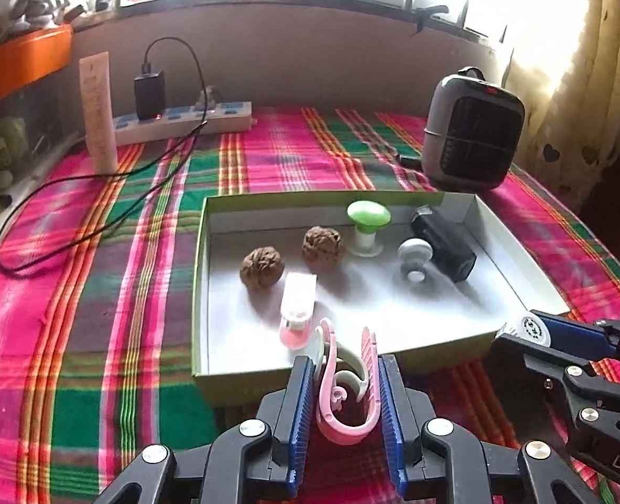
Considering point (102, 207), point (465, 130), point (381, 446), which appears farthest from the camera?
point (465, 130)

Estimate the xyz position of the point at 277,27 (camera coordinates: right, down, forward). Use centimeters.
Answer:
(-6.8, -40.0, 47.8)

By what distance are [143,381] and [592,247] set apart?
1.629ft

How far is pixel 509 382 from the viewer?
0.167 metres

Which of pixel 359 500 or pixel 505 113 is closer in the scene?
pixel 359 500

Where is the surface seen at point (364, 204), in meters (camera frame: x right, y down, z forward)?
(0.041, -0.036, 0.243)

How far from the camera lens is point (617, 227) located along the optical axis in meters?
0.671

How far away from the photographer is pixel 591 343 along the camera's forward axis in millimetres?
114

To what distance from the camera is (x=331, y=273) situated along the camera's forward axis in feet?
0.744

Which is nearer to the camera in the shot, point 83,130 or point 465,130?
point 465,130

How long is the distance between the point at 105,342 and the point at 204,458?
5.69 inches

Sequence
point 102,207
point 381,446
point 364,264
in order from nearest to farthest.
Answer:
point 381,446 → point 364,264 → point 102,207

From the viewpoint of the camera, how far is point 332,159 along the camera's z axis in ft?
1.197

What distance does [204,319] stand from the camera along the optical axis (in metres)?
0.178

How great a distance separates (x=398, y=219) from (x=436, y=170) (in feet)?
0.372

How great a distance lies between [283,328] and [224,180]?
194 millimetres

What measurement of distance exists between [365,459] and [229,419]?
0.234 ft

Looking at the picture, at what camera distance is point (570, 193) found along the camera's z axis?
2.258 feet

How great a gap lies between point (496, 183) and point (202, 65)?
50.9cm

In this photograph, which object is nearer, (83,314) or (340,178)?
(83,314)

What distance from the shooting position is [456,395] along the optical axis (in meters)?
0.161

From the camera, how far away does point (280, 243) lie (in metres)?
0.248

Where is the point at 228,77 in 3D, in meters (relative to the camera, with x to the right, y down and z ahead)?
(-0.153, -0.315, 0.515)
